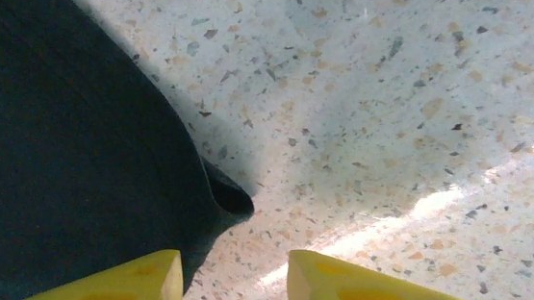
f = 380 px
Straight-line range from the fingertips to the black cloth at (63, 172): 2.7 inches.
